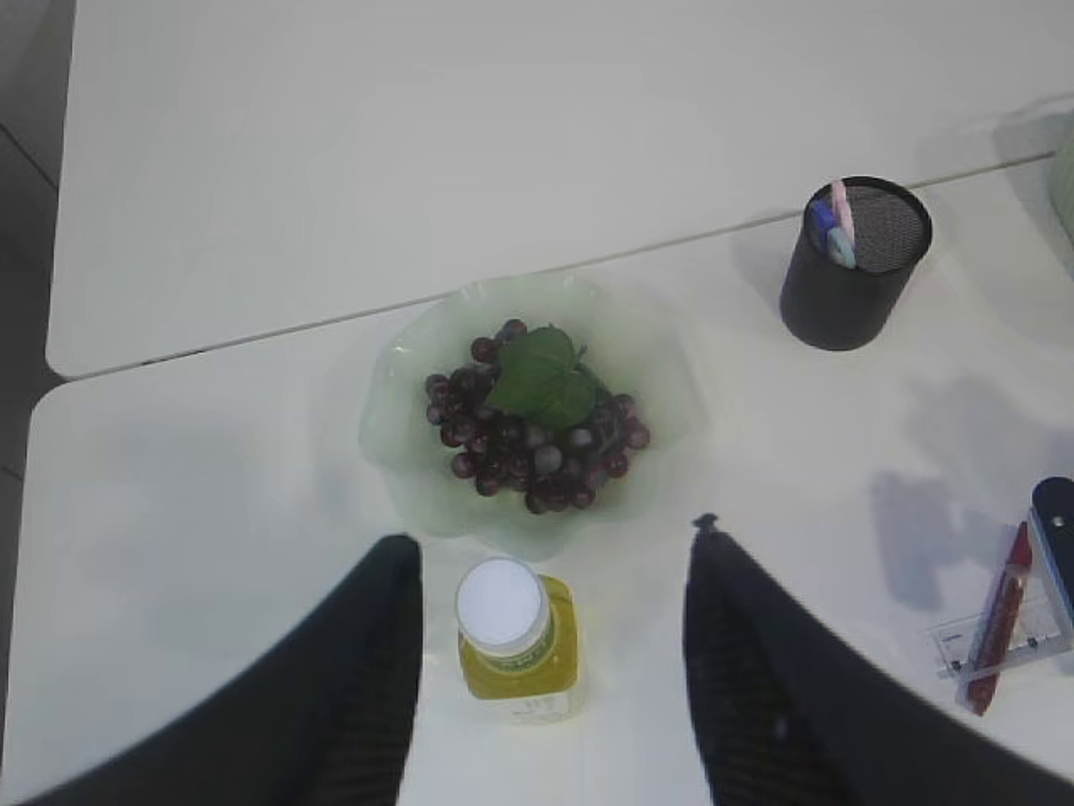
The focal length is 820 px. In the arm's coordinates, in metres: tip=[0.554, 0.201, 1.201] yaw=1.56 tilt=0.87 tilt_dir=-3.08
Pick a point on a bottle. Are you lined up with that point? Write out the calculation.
Bottle: at (516, 638)
Going straight down, the gripper lands at: (595, 774)
Error right in the picture ~ -0.030 m
Error up in the picture ~ 0.041 m
Picture right, in the arm's axes = (cos(yaw), sin(yaw)) = (cos(1.56), sin(1.56)) = (0.011, 1.000)
Picture up, in the arm's axes = (-sin(yaw), cos(yaw)) = (-1.000, 0.011)
Move = error right * picture right + error up * picture up = -0.030 * (0.011, 1.000) + 0.041 * (-1.000, 0.011) = (-0.041, -0.030) m
Goal = tip + move = (0.554, 0.201) + (-0.041, -0.030) = (0.513, 0.171) m
Distance to move = sqrt((-0.041)**2 + (-0.030)**2) = 0.051 m
Lined up (within 0.02 m)? 0.051 >= 0.02, so no
